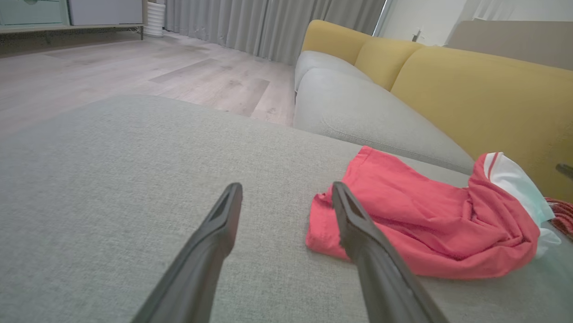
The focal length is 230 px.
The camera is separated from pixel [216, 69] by 216.3 cm.
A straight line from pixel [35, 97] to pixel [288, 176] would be 138.7 cm long.
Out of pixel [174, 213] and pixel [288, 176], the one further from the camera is pixel [288, 176].
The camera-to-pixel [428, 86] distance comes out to 116.2 cm.
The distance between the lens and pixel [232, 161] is 28.4 cm.
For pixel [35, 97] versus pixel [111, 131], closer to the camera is pixel [111, 131].
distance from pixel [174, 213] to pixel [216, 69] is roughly 223.6 cm
